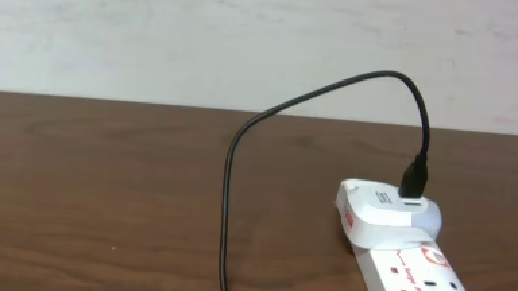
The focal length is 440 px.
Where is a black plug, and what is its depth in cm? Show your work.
Pixel: (414, 178)
Edges: (409, 197), (421, 155)
Apparent span = √((421 − 409)² + (197 − 155)²) = 44 px
True span ≈ 3.4 cm
Depth = focal length × true span ÷ apparent span = 440 × 3.4 ÷ 44 = 34.0 cm
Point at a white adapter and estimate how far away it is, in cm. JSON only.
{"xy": [390, 224], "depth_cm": 32.3}
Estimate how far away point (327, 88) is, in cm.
57.7
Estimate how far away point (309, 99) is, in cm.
57.9
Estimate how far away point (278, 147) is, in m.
0.521
